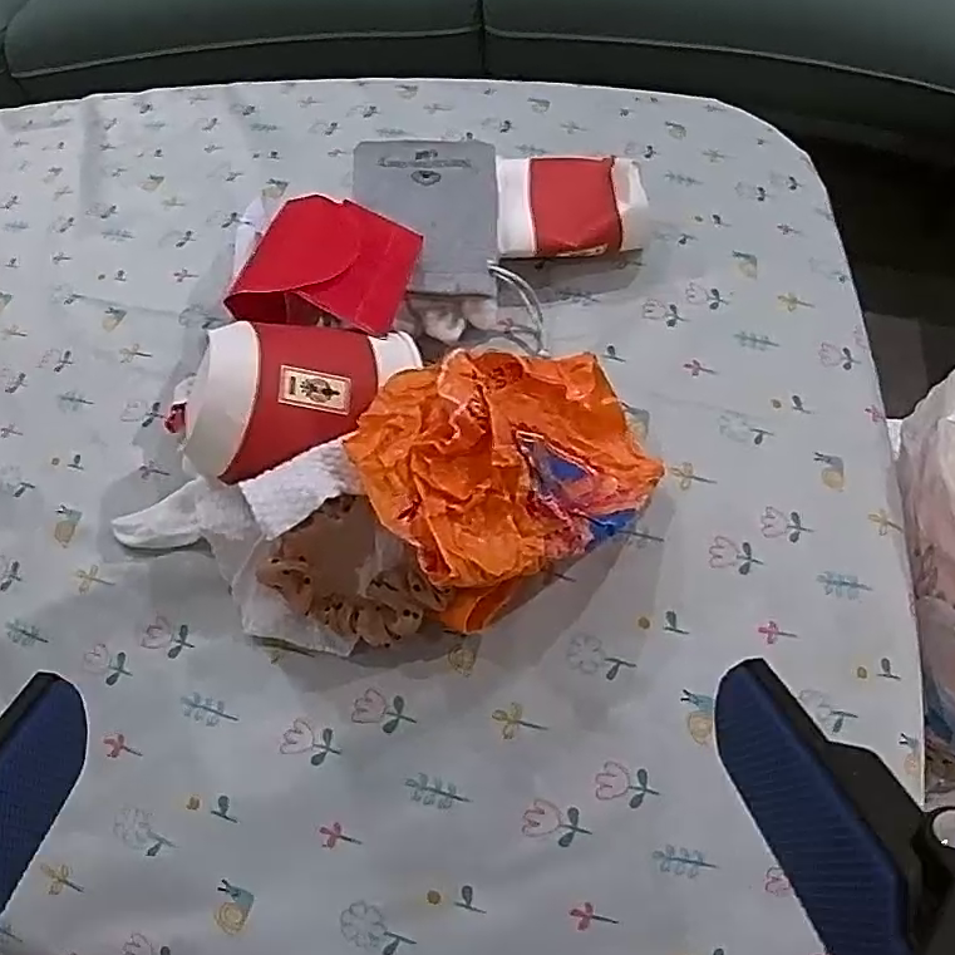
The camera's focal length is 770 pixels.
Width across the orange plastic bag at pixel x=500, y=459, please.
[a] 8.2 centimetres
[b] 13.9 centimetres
a
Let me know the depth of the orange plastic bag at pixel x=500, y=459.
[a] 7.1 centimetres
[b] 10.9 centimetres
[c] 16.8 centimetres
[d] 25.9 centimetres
d
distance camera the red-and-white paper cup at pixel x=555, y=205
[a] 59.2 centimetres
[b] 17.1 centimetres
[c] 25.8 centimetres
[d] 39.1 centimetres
d
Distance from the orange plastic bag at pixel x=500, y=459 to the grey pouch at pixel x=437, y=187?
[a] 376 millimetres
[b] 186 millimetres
b
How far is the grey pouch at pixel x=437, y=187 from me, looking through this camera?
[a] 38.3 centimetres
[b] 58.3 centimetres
a
